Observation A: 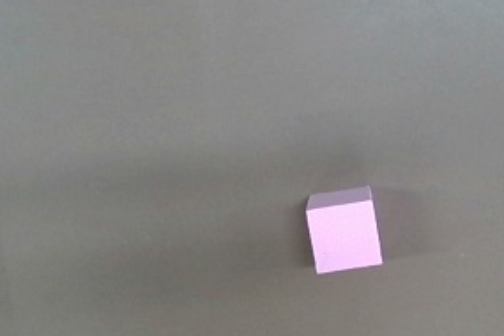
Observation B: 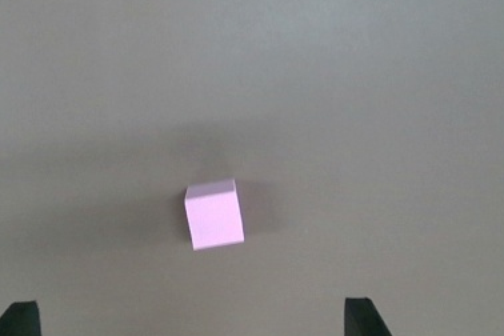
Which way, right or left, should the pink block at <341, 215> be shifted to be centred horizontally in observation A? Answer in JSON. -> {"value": "left"}
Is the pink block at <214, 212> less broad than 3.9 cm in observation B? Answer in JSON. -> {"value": false}
